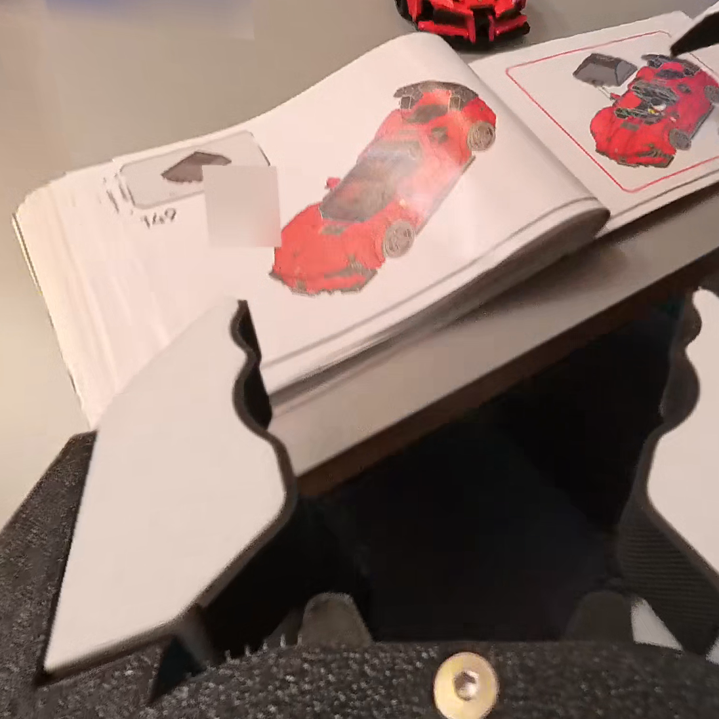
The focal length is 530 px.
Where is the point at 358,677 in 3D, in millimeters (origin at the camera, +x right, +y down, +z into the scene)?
(1, 30, 54)

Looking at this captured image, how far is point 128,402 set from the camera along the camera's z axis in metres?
0.101

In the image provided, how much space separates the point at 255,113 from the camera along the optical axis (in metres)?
0.255

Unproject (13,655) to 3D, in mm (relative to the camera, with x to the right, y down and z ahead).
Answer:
(-35, 31, 68)

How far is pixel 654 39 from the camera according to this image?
0.272m

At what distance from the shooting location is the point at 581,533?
27.1cm

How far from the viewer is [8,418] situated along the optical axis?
19.2cm

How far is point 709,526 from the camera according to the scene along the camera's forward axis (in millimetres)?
62

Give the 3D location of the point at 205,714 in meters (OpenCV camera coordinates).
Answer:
(-0.013, 0.032, 0.055)

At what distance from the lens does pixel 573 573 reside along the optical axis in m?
0.261

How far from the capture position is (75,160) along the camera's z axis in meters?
0.245

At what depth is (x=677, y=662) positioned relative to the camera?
1.89 inches
